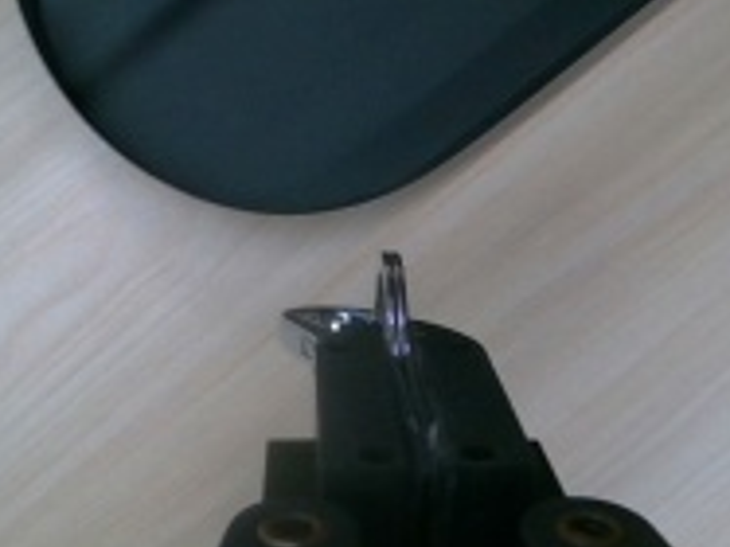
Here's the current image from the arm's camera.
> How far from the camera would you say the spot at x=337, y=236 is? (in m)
roughly 0.271 m
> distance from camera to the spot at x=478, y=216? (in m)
roughly 0.277 m
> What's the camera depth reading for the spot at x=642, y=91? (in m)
roughly 0.284 m
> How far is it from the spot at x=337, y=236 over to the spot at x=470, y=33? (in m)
roughly 0.076 m
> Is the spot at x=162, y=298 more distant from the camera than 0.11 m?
yes
